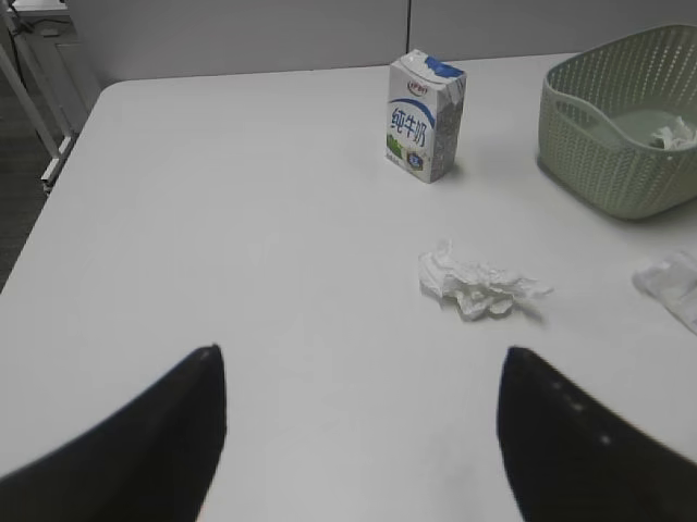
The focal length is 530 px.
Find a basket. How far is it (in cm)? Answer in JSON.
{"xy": [608, 97], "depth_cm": 56.5}
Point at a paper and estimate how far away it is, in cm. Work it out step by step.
Position in the image: (485, 290)
Edges: (465, 318), (488, 267)
Span in pixels = sqrt((488 - 465)^2 + (318 - 267)^2) = 56 px
Real span ≈ 4.2 cm
Depth = focal length * real span / span in pixels = 530 * 4.2 / 56 = 39.8 cm
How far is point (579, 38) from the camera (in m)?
0.70
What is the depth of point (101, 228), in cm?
48.9
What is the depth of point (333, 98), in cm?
63.1
